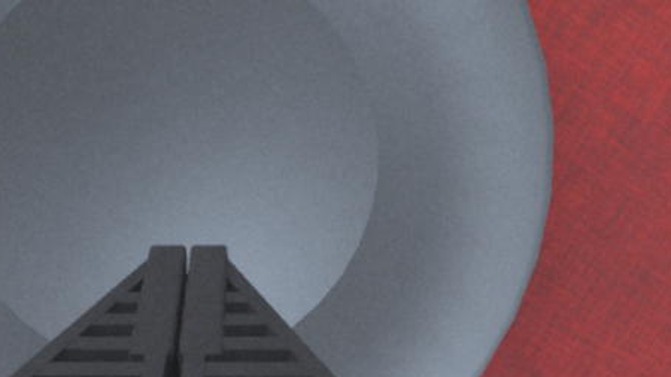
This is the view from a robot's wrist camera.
In end-effector terms, how much left/right and up/down until the tool tip points at the spot at (646, 32), in meters? Leave out the unit. Positive means right and up.
(0.136, 0.009)

In end-effector terms, how much left/right and up/down until the tool tip points at the spot at (46, 85), in meters? Leave out the unit. Positive means right and up.
(-0.047, 0.003)

Gripper aimed at the plate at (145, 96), within 0.03 m? Yes or no?
yes

How far forward must the end effector still travel before its fingertips draw even with the spot at (646, 32), in meters? Leave out the unit.
0.137

Going 0.2 m along the direction the fingers point: short of the spot at (46, 85) still? Yes or no?
no

